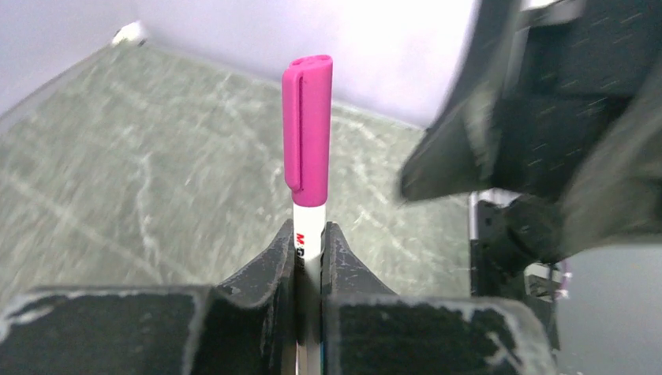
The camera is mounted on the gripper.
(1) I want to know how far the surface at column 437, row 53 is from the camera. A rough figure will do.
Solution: around 0.60 m
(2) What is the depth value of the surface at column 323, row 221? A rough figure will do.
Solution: around 0.11 m
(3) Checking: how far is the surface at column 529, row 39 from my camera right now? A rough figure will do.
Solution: around 0.16 m
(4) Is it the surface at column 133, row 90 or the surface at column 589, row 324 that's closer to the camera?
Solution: the surface at column 589, row 324
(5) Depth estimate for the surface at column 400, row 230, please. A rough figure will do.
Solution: around 0.52 m
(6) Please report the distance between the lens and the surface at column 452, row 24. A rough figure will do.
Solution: around 0.55 m
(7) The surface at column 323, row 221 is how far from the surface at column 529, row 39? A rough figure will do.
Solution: around 0.14 m
